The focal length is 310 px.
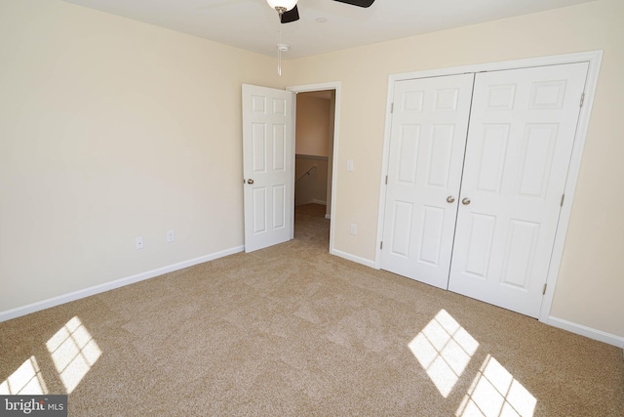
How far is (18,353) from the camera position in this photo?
6.63 ft

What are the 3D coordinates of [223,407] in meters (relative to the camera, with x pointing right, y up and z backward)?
(-0.48, -1.07, -1.67)

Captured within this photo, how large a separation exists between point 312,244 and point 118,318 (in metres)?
2.44

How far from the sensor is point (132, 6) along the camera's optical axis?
7.88ft

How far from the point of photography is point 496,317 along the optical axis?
8.53 ft

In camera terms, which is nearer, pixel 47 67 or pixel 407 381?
pixel 407 381

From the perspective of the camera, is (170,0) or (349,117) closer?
(170,0)

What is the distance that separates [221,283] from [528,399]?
2539 mm

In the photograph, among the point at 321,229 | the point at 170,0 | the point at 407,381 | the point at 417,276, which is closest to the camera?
the point at 407,381

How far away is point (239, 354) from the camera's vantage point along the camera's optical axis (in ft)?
6.82

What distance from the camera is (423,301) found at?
9.34ft

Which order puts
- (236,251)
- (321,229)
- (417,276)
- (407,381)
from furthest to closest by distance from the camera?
(321,229) > (236,251) > (417,276) > (407,381)

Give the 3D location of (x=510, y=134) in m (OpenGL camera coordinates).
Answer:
(1.63, 0.61, -2.54)

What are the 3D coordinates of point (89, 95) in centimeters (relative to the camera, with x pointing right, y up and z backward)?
(-183, 93, -254)

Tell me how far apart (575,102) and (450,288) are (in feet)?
6.02

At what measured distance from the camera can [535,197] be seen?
249 cm

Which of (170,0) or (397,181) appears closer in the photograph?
(170,0)

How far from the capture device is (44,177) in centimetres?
241

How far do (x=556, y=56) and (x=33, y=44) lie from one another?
3824 mm

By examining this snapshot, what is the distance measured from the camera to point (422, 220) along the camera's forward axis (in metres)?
3.14

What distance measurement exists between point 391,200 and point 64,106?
303cm

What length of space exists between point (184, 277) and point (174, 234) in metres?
0.48

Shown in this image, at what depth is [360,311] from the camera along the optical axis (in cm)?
266
